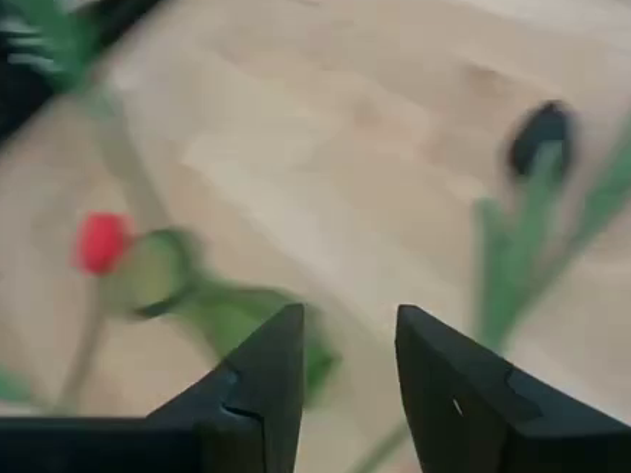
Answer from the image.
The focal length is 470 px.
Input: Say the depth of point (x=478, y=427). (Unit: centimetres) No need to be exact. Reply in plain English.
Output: Looking through the camera, point (x=478, y=427) is about 6 cm away.
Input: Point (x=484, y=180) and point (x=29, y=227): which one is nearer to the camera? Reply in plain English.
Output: From the camera's viewpoint, the closer of point (x=484, y=180) and point (x=29, y=227) is point (x=484, y=180).
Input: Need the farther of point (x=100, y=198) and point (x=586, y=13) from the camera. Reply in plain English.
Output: Of point (x=100, y=198) and point (x=586, y=13), the more distant from the viewpoint is point (x=100, y=198).
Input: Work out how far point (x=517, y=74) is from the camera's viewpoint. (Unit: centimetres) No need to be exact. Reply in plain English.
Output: Looking through the camera, point (x=517, y=74) is about 31 cm away.
